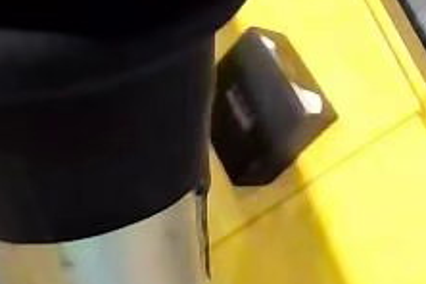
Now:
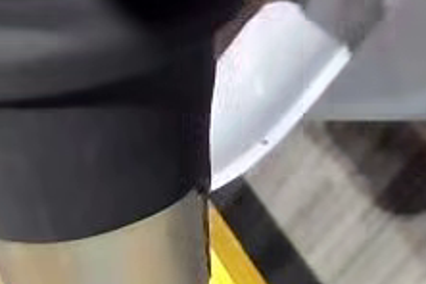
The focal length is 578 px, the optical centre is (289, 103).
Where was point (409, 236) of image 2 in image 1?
out of view
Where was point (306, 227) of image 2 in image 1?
out of view
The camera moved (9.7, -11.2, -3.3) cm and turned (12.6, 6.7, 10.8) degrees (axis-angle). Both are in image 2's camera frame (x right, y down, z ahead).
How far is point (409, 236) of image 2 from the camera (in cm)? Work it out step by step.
Match in image 1: out of view, so can't triangulate
Depth ≈ 67.6 cm
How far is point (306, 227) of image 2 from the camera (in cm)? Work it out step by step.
Match in image 1: out of view, so can't triangulate
Depth ≈ 75.2 cm
